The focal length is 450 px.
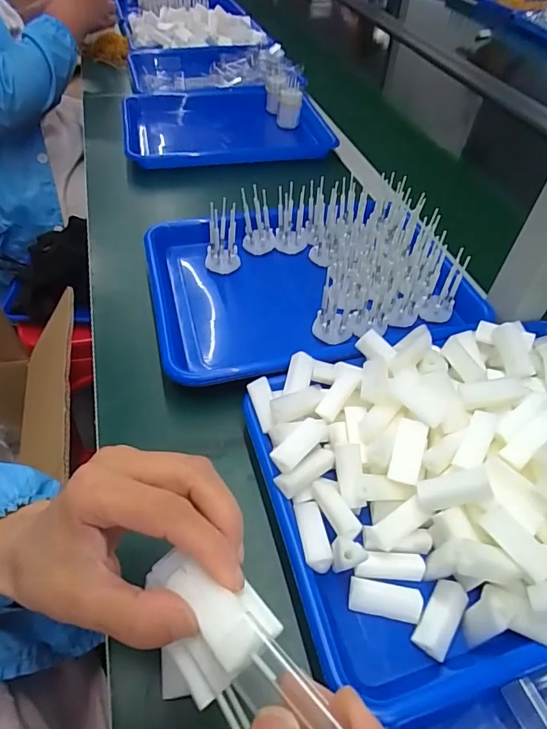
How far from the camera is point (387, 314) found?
46.7cm

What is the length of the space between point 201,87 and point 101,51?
32.7 cm

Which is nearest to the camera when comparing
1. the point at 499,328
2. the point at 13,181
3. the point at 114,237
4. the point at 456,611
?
the point at 456,611

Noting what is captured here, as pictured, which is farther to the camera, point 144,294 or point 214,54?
point 214,54

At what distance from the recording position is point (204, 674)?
0.610 ft

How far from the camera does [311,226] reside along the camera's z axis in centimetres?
55.7

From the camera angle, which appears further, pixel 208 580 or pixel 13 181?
pixel 13 181

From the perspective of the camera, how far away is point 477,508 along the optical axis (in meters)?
0.298

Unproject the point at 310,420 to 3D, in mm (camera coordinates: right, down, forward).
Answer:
(29, 43, 349)

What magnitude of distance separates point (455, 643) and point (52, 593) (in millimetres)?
243

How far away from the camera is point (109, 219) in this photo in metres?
0.706

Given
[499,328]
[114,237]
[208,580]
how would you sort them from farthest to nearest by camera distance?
[114,237] → [499,328] → [208,580]

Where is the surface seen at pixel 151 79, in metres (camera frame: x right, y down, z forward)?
(-0.237, -0.553, 0.876)

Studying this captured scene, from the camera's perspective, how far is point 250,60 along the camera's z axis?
96.6cm

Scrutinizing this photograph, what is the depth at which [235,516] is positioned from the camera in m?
0.206

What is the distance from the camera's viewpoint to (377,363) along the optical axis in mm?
371

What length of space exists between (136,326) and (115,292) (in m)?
0.066

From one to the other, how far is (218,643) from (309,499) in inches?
6.28

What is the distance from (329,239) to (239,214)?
0.111 metres

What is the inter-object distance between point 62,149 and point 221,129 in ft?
1.671

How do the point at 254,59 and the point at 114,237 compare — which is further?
the point at 254,59

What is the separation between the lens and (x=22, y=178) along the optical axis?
3.088 ft

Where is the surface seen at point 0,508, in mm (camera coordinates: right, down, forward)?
(-155, 82, 257)
